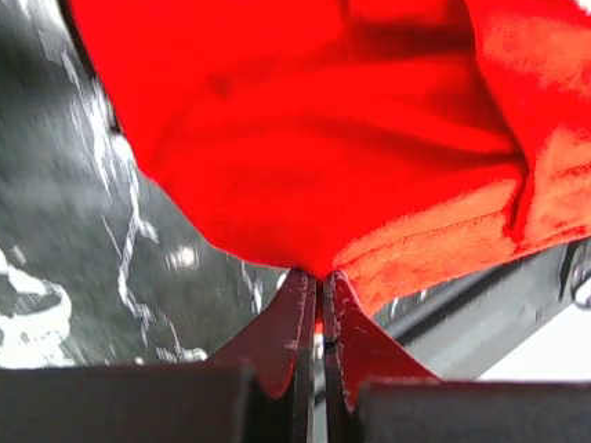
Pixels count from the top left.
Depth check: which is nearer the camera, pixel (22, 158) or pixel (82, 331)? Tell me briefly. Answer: Closer: pixel (22, 158)
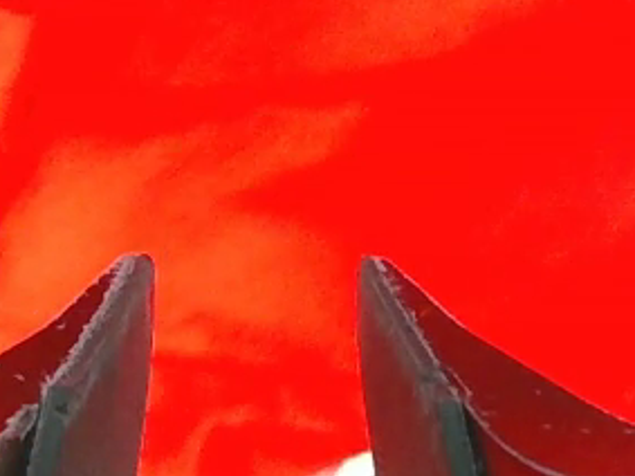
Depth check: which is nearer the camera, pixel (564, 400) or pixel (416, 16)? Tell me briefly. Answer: Closer: pixel (564, 400)
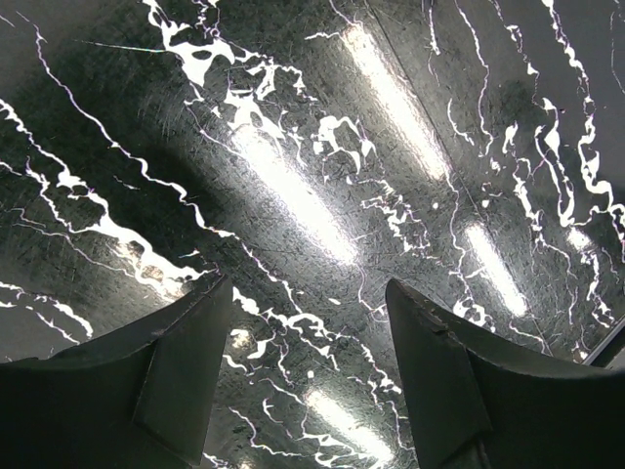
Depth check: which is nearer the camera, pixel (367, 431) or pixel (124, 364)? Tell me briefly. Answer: Closer: pixel (124, 364)
